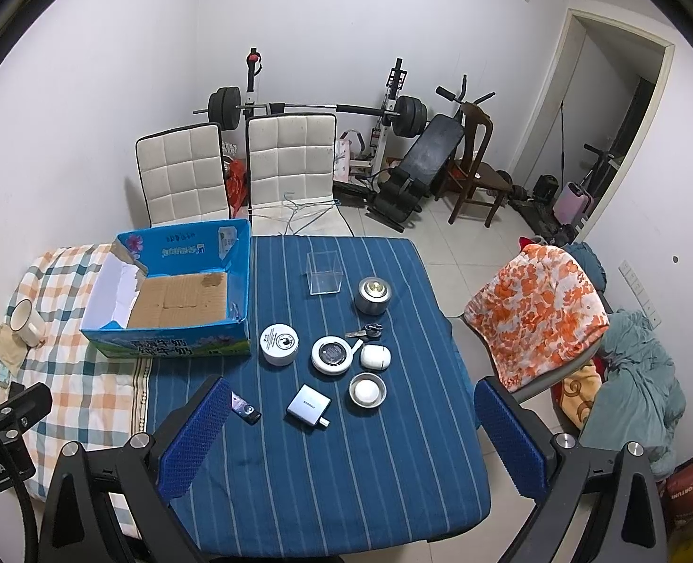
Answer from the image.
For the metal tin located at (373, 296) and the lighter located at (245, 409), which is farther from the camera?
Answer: The metal tin is further away.
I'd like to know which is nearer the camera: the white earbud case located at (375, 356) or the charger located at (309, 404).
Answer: The charger, by the look of it.
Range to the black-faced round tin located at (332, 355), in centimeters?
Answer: The black-faced round tin located at (332, 355) sits about 48.9 cm away.
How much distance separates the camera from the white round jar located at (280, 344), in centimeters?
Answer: Roughly 47.6 cm from the viewpoint.
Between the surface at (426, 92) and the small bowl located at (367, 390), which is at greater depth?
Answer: The surface at (426, 92).
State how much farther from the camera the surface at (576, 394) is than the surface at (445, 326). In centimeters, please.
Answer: Something like 45.2 cm.
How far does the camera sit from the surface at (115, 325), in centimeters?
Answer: Estimated at 44.5 cm.
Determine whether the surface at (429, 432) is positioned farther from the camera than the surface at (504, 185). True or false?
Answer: false
